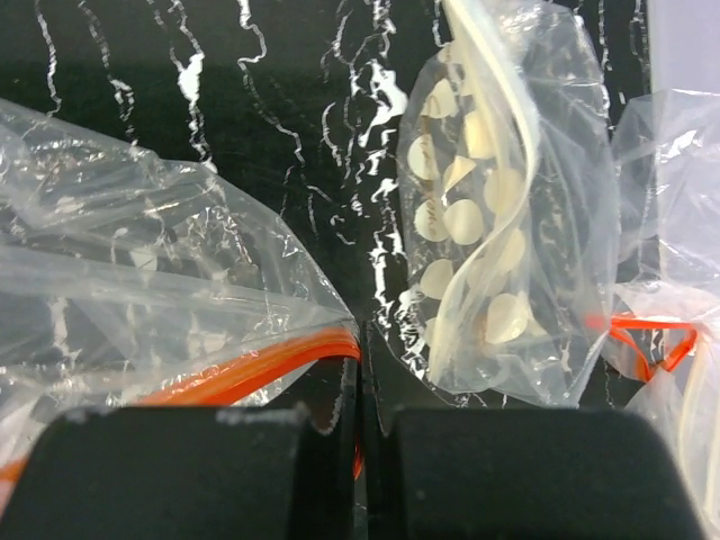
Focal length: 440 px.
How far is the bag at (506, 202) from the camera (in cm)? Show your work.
True size ≈ 12.8 cm
Endpoints: (402, 202), (618, 202)
Size in the image = 618 − 402 = 216 px
Depth = focal length × true size ÷ size in the image = 440 × 12.8 ÷ 216 = 26.1 cm
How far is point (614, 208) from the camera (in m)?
0.233
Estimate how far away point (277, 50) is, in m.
0.271
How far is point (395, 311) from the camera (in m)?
0.309
